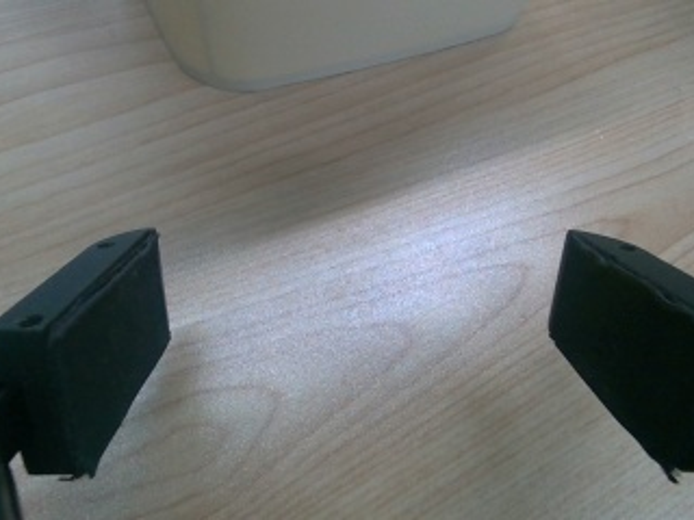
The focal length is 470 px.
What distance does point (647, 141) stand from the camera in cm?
16.4

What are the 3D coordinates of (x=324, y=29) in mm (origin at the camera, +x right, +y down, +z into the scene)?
(-7, -71, 144)

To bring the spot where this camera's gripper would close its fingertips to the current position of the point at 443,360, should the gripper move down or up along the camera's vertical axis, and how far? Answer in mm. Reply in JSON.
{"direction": "down", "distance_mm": 18}

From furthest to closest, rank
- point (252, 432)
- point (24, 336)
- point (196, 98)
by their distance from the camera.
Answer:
point (196, 98) > point (252, 432) > point (24, 336)

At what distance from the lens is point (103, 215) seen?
0.128 m

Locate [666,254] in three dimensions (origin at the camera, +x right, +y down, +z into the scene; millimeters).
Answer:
(95, -2, 143)

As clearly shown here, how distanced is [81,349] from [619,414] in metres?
0.091

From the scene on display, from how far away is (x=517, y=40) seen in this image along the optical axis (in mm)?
181

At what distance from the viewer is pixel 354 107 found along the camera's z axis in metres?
0.157

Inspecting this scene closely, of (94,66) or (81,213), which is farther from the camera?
(94,66)

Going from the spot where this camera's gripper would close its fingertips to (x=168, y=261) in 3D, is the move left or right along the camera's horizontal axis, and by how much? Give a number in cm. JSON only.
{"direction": "left", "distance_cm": 5.3}

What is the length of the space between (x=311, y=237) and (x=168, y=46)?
8.6cm

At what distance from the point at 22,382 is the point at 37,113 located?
11.2 cm

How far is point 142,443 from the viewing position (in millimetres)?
103

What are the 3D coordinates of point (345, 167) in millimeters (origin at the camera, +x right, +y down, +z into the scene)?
(-1, -28, 145)

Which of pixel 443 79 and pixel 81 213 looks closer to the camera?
pixel 81 213

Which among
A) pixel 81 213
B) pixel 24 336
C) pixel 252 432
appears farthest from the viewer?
pixel 81 213

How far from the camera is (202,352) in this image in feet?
0.375

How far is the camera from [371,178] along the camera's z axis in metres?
0.144

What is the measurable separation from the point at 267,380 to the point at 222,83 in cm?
9.7

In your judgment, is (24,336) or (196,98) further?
(196,98)

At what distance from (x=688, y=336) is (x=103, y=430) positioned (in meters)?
0.091

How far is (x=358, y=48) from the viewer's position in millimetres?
156

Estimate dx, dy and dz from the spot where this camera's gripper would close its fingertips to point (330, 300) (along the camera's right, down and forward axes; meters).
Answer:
(-0.010, 0.003, 0.011)

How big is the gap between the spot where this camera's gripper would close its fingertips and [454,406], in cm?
3.5

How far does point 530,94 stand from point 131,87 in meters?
0.136

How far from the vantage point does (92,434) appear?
71 mm
